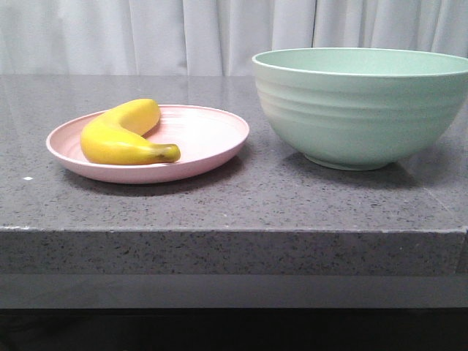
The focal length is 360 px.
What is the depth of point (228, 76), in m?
0.85
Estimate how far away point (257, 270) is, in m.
0.26
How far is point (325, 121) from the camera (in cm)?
28.1
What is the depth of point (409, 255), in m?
0.26
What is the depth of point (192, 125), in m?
0.45
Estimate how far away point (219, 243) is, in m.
0.26
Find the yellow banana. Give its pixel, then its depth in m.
(116, 137), 0.285 m
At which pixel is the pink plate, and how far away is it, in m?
(207, 135), 0.429 m
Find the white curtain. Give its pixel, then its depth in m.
(38, 37), 0.805 m
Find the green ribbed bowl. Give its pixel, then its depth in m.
(342, 109), 0.270 m
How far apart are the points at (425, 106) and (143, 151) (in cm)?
21.5
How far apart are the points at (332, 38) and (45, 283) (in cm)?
75.0
